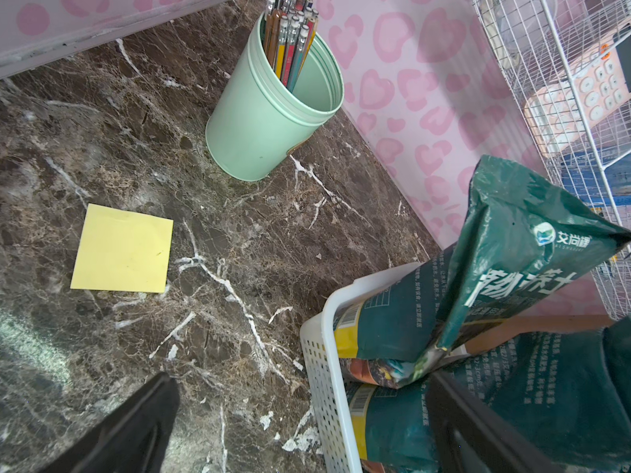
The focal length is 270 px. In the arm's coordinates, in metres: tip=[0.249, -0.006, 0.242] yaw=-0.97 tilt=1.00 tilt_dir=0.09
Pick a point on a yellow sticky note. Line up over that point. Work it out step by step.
Yellow sticky note: at (125, 242)
Where the gripper would land: (165, 357)
Gap right in the picture ≈ -0.056 m
Gap up in the picture ≈ 0.105 m
Picture right, in the arm's axes = (cos(yaw), sin(yaw)) = (cos(-0.97), sin(-0.97)) = (0.565, -0.825)
Picture up, in the arm's axes = (-sin(yaw), cos(yaw)) = (0.825, 0.565)
Move = gap right × picture right + gap up × picture up = -0.056 × (0.565, -0.825) + 0.105 × (0.825, 0.565) = (0.055, 0.106) m
Target = tip + move = (0.249, -0.006) + (0.055, 0.106) = (0.304, 0.100) m
Length of the move = √(0.055² + 0.106²) = 0.119 m
Lined up before the move (within 0.02 m)? 0.119 ≥ 0.02, so no
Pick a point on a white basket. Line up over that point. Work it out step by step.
White basket: at (317, 334)
Where the gripper would land: (165, 357)
Gap right in the picture ≈ 0.136 m
Gap up in the picture ≈ 0.021 m
Picture right, in the arm's axes = (cos(yaw), sin(yaw)) = (cos(-0.97), sin(-0.97)) = (0.565, -0.825)
Picture up, in the arm's axes = (-sin(yaw), cos(yaw)) = (0.825, 0.565)
Move = gap right × picture right + gap up × picture up = 0.136 × (0.565, -0.825) + 0.021 × (0.825, 0.565) = (0.094, -0.100) m
Target = tip + move = (0.249, -0.006) + (0.094, -0.100) = (0.343, -0.106) m
Length of the move = √(0.094² + (-0.100)²) = 0.137 m
Lined up before the move (within 0.02 m)? 0.137 ≥ 0.02, so no
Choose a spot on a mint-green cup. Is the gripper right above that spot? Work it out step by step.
Mint-green cup: at (262, 122)
Where the gripper would land: (165, 357)
Gap right in the picture ≈ 0.035 m
Gap up in the picture ≈ 0.215 m
Picture right, in the arm's axes = (cos(yaw), sin(yaw)) = (cos(-0.97), sin(-0.97)) = (0.565, -0.825)
Picture up, in the arm's axes = (-sin(yaw), cos(yaw)) = (0.825, 0.565)
Move = gap right × picture right + gap up × picture up = 0.035 × (0.565, -0.825) + 0.215 × (0.825, 0.565) = (0.197, 0.093) m
Target = tip + move = (0.249, -0.006) + (0.197, 0.093) = (0.446, 0.087) m
Length of the move = √(0.197² + 0.093²) = 0.218 m
Lined up (within 0.02 m)? 0.218 ≥ 0.02, so no
